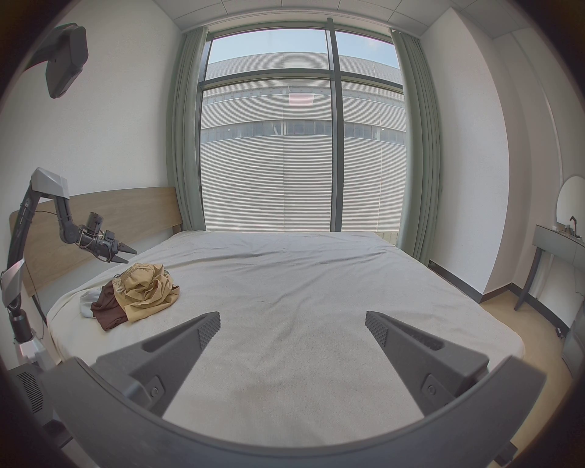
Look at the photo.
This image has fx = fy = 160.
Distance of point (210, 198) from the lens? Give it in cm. 154.2 cm
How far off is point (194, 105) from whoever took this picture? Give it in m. 1.144 m
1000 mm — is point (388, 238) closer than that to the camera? No
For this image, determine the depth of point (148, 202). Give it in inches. 40.4 in
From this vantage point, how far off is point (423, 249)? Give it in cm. 138.4 cm
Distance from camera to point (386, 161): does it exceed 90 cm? Yes
